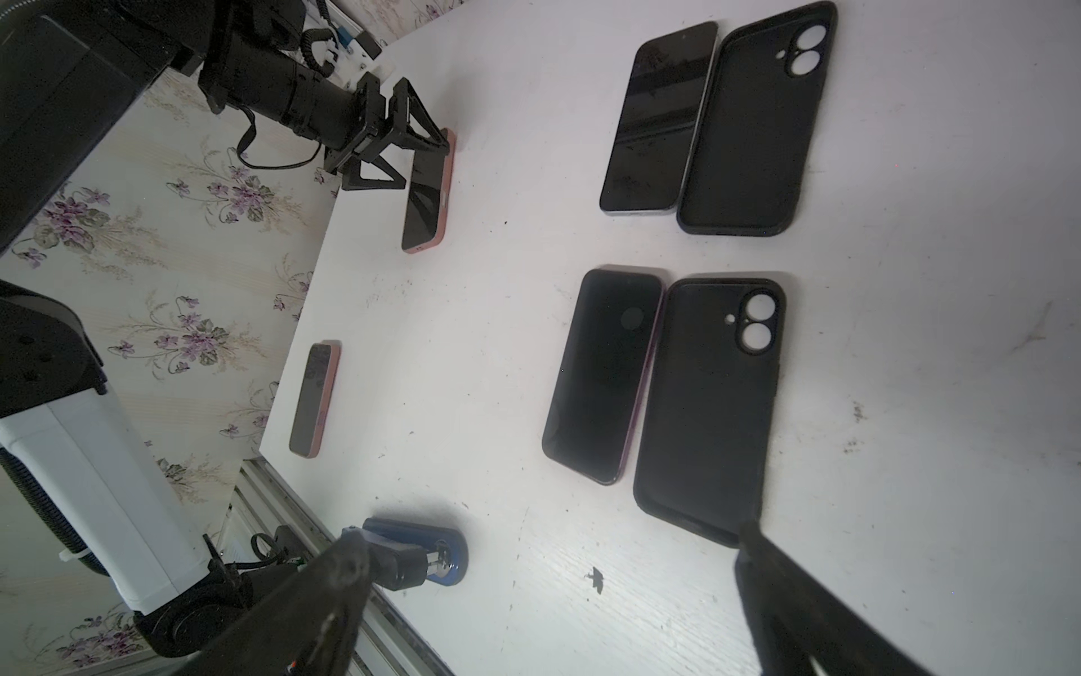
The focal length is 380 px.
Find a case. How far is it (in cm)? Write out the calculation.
Position in the image: (752, 139)
Edges: (704, 104), (812, 129)
Apparent span = sqrt((812 - 704)^2 + (129 - 104)^2) = 111 px
Real span ≈ 7.8 cm
Depth = focal length * real span / apparent span = 380 * 7.8 / 111 = 26.7 cm
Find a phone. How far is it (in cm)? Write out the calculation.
Position in the image: (610, 339)
Edges: (577, 471), (624, 272)
Apparent span = sqrt((624 - 577)^2 + (471 - 272)^2) = 204 px
Real span ≈ 14.6 cm
Depth = focal length * real span / apparent span = 380 * 14.6 / 204 = 27.2 cm
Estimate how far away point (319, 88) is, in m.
0.37
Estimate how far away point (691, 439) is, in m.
0.24
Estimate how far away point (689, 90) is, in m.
0.29
